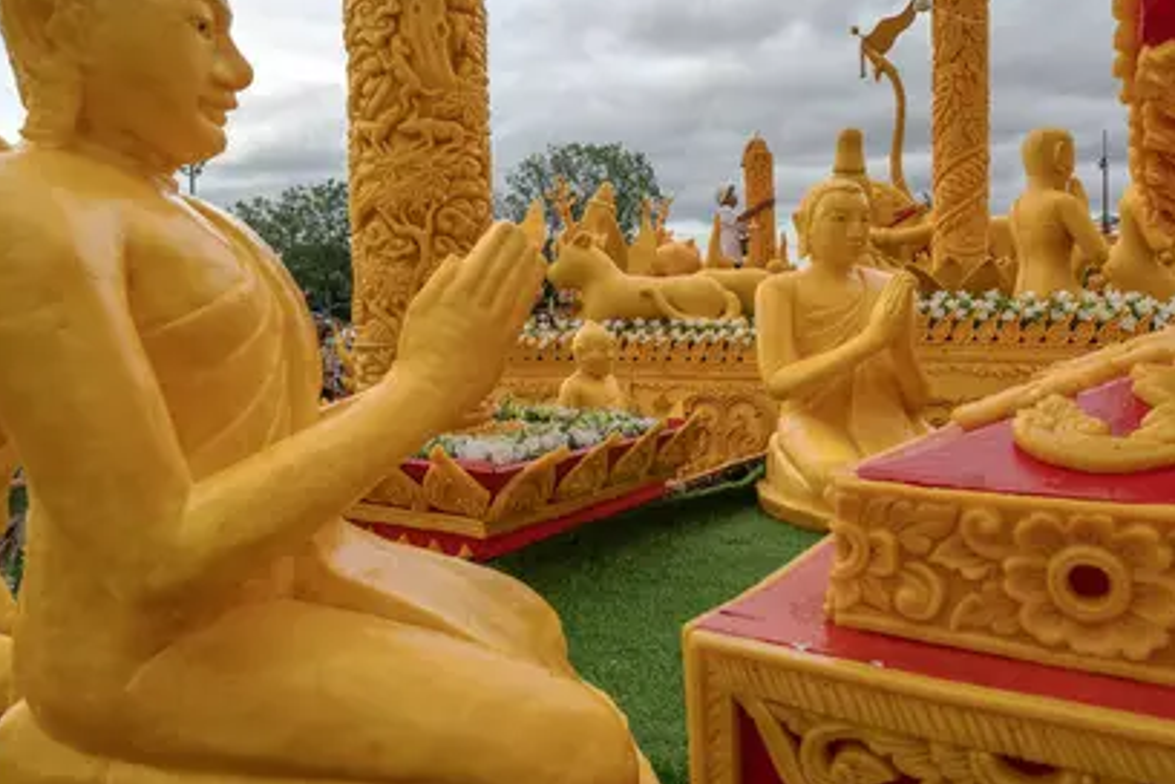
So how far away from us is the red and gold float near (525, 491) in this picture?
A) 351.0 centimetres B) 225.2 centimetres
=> A
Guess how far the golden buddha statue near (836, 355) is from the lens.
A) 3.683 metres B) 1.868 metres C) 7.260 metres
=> A
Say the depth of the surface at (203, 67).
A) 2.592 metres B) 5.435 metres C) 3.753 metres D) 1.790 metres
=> D
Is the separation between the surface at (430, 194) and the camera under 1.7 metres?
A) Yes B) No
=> B
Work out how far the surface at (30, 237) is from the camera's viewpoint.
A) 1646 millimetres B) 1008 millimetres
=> A
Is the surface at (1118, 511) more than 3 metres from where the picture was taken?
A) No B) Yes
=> A
